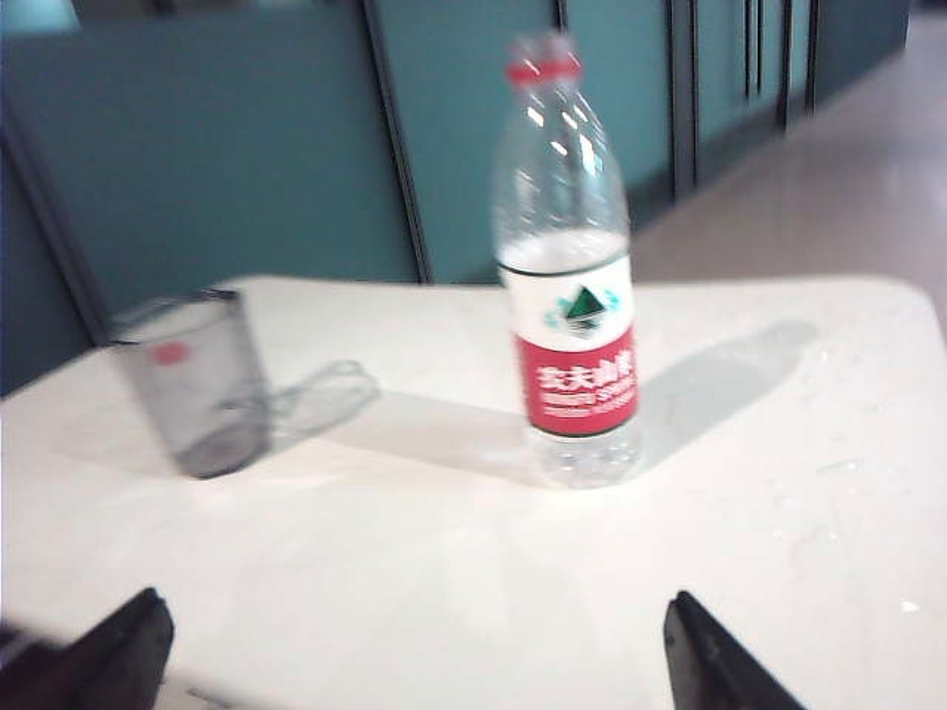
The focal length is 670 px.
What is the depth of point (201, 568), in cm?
36.0
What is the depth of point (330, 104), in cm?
188.1
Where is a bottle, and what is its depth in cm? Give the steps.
Pixel: (560, 207)
Edges: (499, 264), (628, 256)
Apparent span = √((628 − 499)² + (264 − 256)²) = 129 px
Actual span ≈ 6.2 cm
Distance = focal length × actual span / apparent span = 670 × 6.2 / 129 = 32.2 cm
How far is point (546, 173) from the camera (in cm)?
30.2
